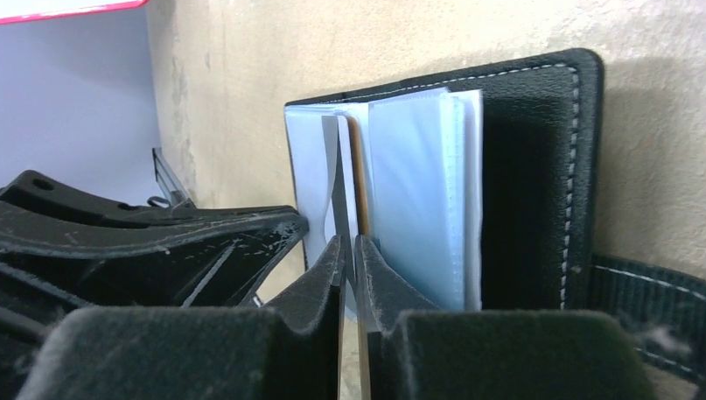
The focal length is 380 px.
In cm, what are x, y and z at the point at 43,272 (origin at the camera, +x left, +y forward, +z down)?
(11.4, 13.8, 2.7)

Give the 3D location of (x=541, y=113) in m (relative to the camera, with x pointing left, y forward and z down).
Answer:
(-0.042, 0.084, -0.019)

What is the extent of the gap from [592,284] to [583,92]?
44 millimetres

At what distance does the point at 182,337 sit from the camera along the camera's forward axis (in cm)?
3.2

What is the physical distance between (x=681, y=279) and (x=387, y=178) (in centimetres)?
7.6

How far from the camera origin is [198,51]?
0.353 metres

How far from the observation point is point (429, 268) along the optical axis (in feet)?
0.379

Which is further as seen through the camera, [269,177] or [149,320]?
[269,177]

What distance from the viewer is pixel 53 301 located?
0.455 ft

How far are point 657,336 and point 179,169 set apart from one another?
54.8 centimetres

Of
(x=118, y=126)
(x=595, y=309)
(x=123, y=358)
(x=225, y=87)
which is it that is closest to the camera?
(x=123, y=358)

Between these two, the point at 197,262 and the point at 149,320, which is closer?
the point at 149,320

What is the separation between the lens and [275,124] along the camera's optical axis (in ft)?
0.766

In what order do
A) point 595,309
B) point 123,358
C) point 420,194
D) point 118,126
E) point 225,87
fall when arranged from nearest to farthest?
point 123,358 < point 595,309 < point 420,194 < point 225,87 < point 118,126

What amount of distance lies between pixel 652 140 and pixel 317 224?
0.129 m

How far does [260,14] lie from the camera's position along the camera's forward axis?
0.741 ft

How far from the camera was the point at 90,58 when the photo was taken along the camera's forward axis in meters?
0.585

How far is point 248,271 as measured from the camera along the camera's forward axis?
183mm

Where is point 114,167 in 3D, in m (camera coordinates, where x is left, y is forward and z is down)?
(0.419, 0.662, -0.057)

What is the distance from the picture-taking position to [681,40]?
0.071 meters

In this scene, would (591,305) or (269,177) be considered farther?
(269,177)

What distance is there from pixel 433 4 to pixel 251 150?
7.33 inches
